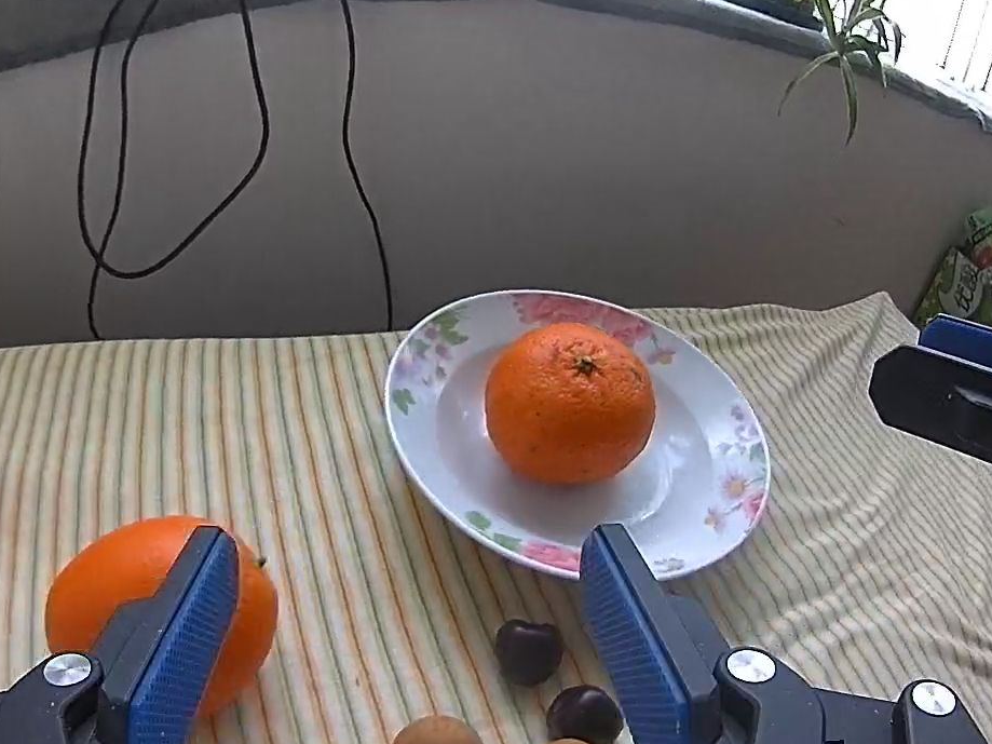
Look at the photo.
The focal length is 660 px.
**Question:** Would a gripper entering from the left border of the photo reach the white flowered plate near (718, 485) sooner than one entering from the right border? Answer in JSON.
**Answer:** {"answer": "no"}

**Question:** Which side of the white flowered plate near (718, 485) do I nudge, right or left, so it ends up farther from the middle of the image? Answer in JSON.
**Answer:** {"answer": "left"}

